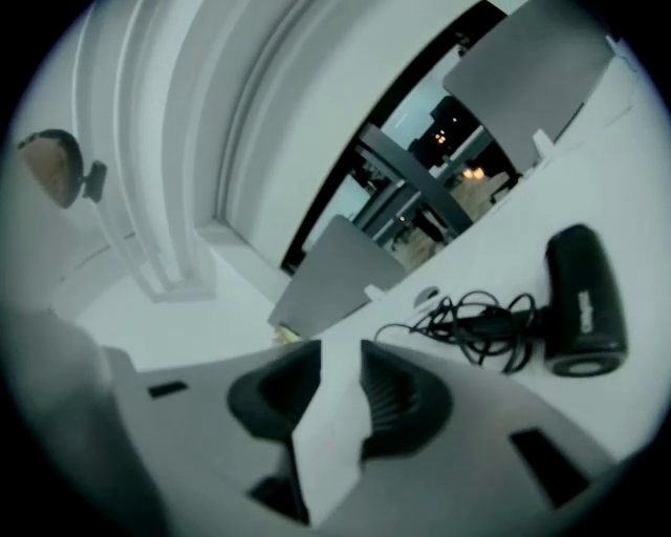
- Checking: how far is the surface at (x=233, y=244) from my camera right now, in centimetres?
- 94.7 cm
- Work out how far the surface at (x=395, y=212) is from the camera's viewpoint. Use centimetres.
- 63.5 cm
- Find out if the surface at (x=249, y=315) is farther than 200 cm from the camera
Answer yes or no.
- No
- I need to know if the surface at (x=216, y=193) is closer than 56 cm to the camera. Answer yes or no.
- No
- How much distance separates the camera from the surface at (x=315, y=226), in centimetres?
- 90.2 cm
